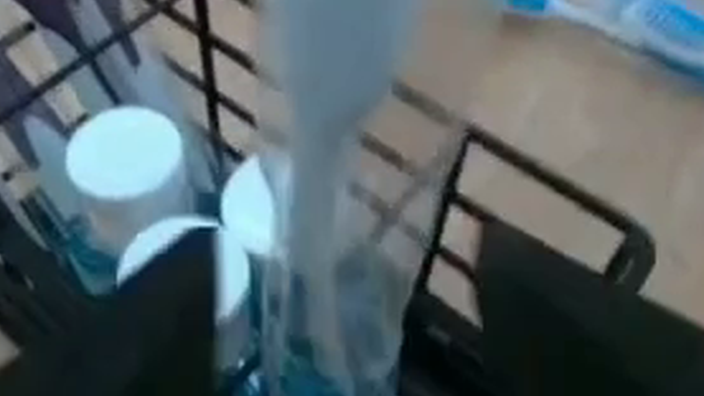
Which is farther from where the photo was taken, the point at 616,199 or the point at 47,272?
the point at 616,199

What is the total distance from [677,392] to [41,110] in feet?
0.50

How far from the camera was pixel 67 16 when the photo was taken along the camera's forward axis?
181mm

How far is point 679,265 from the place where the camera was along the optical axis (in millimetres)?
267

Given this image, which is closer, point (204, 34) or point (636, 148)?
point (204, 34)

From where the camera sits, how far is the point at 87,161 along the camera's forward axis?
151mm

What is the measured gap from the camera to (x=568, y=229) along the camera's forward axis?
0.892ft

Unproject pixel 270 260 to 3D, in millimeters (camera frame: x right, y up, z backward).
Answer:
(-14, -10, -139)

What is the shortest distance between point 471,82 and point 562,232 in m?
0.06

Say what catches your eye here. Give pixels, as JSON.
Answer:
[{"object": "wrapped blue brush", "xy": [334, 102]}]

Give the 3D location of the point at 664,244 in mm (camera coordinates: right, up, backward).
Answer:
(96, -14, -271)

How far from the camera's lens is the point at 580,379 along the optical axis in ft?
0.27

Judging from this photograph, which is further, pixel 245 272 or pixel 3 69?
pixel 3 69

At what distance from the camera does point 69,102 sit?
0.19 m

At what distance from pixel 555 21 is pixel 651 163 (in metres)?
0.07

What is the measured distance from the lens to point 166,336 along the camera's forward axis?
7.4 cm

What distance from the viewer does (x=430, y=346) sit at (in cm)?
23.4

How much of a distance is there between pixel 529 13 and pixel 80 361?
288mm
